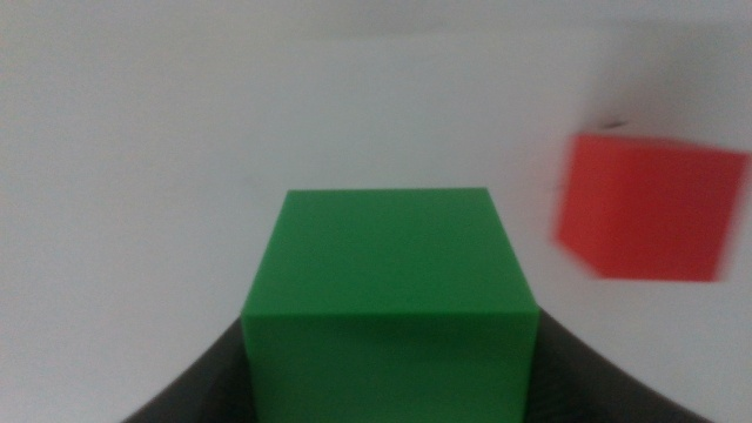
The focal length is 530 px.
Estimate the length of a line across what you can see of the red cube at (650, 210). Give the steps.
Actual size ~ 6.4 cm
Edge pixels: (561, 197), (729, 223)
Apparent size = sqrt((729 - 561)**2 + (223 - 197)**2) = 170 px
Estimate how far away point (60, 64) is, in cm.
22.0
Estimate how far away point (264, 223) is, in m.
0.24
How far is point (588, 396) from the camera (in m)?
0.08
